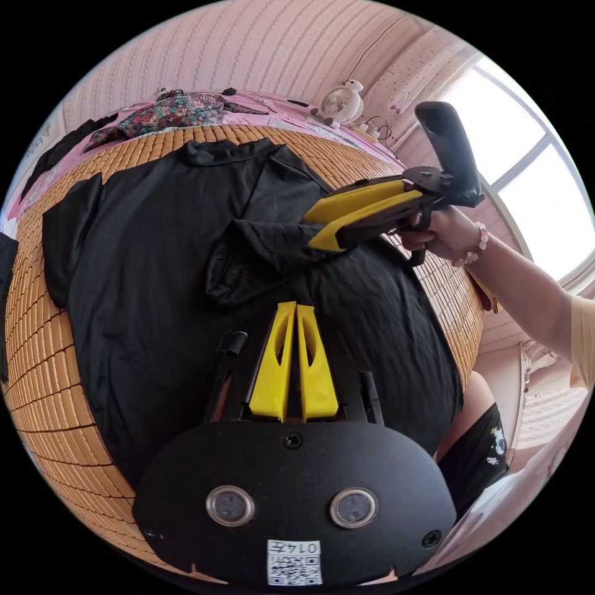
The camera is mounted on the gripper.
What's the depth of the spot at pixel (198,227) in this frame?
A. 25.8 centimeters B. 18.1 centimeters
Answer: B
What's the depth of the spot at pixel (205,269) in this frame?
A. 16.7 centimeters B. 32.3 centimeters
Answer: A
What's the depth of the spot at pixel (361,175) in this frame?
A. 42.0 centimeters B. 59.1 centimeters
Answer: A
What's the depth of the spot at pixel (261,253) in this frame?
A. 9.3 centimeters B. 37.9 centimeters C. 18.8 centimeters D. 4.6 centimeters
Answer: C
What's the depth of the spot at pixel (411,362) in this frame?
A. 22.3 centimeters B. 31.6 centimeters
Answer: A
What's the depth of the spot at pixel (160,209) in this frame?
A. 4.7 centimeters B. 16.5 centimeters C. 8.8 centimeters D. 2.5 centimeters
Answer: B
